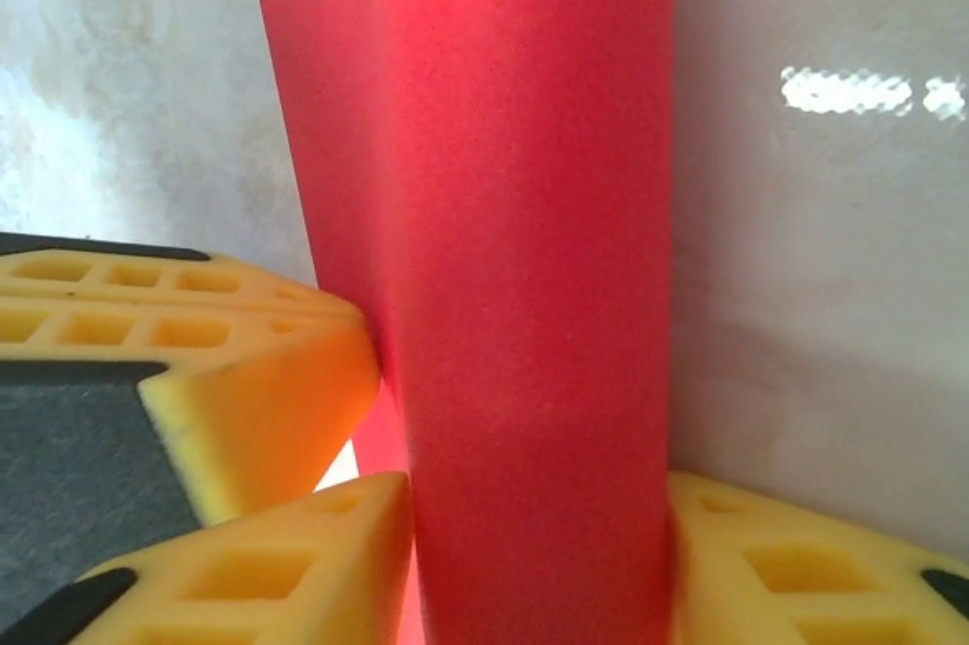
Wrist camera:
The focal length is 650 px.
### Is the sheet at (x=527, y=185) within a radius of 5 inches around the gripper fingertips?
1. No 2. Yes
2.

